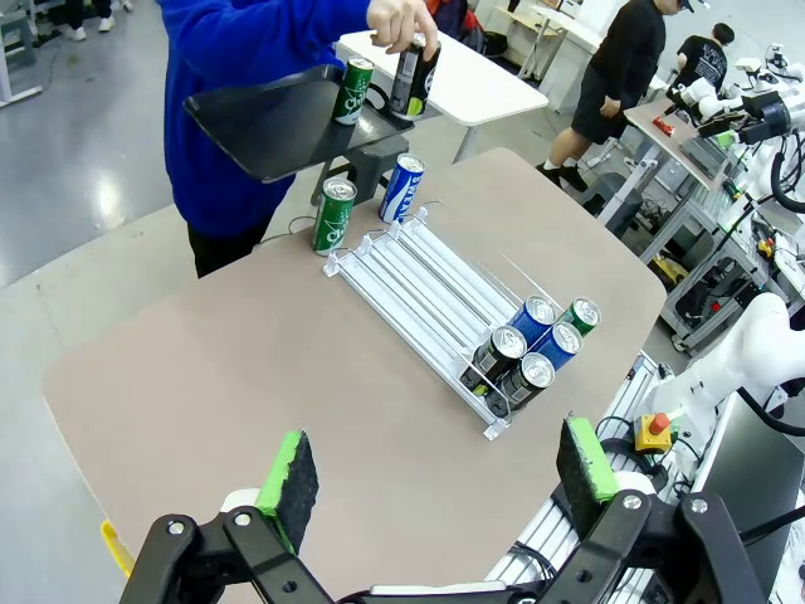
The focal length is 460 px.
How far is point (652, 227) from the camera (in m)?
2.74
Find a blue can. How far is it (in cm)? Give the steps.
Location: (535, 317)
Endpoints: (519, 332), (548, 302)
Apparent size = √((548 − 519)² + (332 − 302)²) = 42 px
Physical size ≈ 6.1 cm
Distance from the camera = focal length × physical size ÷ apparent size = 460 × 6.1 ÷ 42 = 66.8 cm
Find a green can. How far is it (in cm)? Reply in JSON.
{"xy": [359, 72], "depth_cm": 74.7}
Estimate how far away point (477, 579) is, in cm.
52.1
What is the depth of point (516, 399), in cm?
61.0
